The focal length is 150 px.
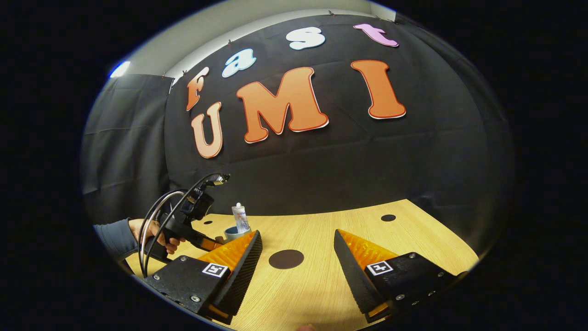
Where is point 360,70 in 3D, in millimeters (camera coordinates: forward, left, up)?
(400, -252, 442)

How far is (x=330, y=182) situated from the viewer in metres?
0.551

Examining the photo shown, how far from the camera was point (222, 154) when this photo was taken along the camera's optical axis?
677mm

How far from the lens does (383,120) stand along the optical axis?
430 millimetres

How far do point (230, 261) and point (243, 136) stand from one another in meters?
0.612

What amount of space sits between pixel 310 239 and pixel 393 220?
0.273m

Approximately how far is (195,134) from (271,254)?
839 mm

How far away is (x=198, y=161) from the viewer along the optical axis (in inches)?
29.63

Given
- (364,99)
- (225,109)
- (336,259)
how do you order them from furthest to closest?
(225,109) > (364,99) > (336,259)

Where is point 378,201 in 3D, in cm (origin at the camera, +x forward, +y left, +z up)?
(51.4, -33.4, -13.9)

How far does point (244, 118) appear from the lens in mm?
587

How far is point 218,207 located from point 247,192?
28.2 cm

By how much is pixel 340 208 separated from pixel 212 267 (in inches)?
22.39

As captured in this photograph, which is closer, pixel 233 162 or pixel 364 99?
pixel 364 99

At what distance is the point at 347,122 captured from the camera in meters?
0.473

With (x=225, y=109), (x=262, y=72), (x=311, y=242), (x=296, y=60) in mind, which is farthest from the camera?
(x=225, y=109)

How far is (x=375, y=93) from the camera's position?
1.345 feet

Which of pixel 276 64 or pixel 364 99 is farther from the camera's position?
pixel 276 64

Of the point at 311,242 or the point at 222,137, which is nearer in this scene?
the point at 311,242

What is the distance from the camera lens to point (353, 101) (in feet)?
1.458

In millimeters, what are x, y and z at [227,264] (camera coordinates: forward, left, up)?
(78, 50, -78)

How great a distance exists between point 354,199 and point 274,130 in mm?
443

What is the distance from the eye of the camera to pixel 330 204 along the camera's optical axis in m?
0.576
